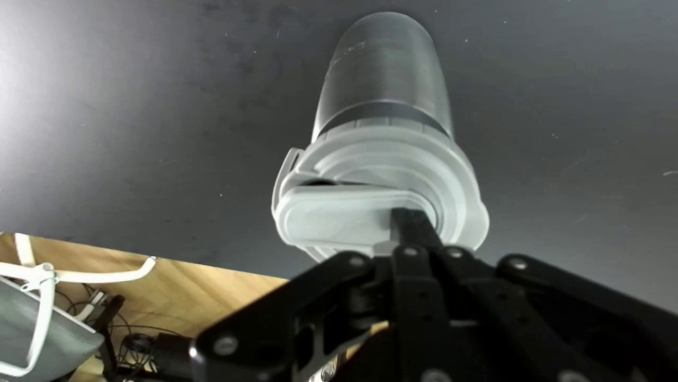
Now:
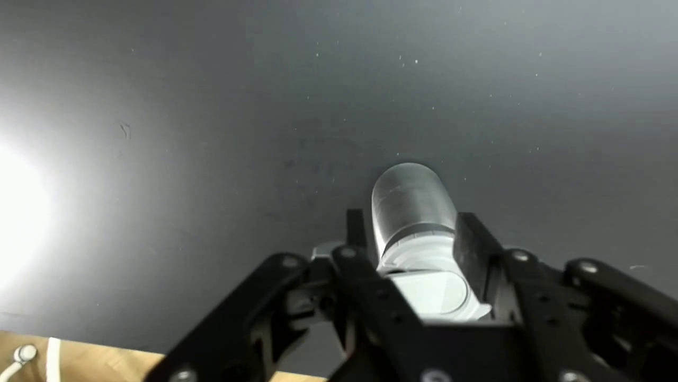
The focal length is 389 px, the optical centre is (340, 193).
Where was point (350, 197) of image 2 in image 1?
[302, 60]
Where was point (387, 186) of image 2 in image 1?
[348, 42]
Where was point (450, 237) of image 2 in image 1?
[421, 132]
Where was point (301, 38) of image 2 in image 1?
out of view
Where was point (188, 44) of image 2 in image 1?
out of view
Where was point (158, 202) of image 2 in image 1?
[37, 59]
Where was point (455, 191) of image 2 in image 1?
[450, 60]
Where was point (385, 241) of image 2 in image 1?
[318, 129]
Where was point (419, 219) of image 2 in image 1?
[380, 96]
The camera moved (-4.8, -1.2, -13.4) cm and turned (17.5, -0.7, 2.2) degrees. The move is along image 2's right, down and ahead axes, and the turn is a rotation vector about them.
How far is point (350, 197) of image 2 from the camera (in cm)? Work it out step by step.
Same point in image 1: (302, 60)
Lens distortion: small
Without the rotation = (302, 60) rotated by (-17.5, 0.7, -2.2) degrees = (306, 185)
Shift in x = 306 - 350 = -44 px
Pixels from centre = 306 - 340 = -34 px
Depth = (focal length · move right - pixels from centre · move ahead) / shift = (389 · (-4.8) - (-34) · (-13.4)) / (-44) = (-1867.2 - 455.6) / (-44) = -2322.8 / (-44) = 52.8 cm
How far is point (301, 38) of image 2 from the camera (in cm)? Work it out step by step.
Same point in image 1: out of view, so can't triangulate
Estimated depth ≈ 48.3 cm
